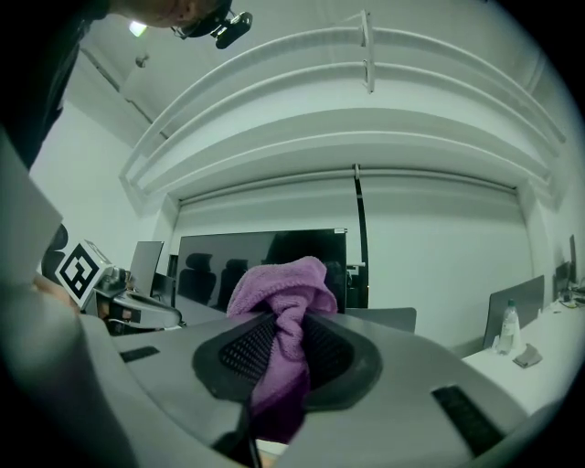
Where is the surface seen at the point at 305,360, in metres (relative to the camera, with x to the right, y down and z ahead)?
(0.011, 0.102, 0.093)

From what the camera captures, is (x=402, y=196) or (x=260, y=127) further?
(x=260, y=127)

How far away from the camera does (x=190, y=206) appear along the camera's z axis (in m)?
1.186

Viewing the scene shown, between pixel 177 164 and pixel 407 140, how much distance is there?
1760 mm

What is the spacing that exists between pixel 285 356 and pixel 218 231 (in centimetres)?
105.6

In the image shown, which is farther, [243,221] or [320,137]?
[243,221]

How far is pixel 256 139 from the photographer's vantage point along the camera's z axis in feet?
2.668

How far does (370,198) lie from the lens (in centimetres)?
73.2

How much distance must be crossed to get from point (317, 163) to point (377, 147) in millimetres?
359

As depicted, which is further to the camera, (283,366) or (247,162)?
(247,162)

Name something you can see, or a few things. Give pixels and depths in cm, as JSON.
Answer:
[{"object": "cloth", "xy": [280, 311], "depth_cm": 9.4}]

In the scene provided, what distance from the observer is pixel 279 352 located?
0.093m

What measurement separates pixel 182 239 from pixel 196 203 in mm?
897

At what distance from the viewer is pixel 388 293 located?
0.586 m

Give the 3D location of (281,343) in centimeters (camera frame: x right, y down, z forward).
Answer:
(-0.9, 8.2, 9.3)

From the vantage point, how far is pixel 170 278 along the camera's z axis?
63.5 centimetres

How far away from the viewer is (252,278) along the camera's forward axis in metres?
0.104

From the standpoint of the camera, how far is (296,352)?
9.1 cm
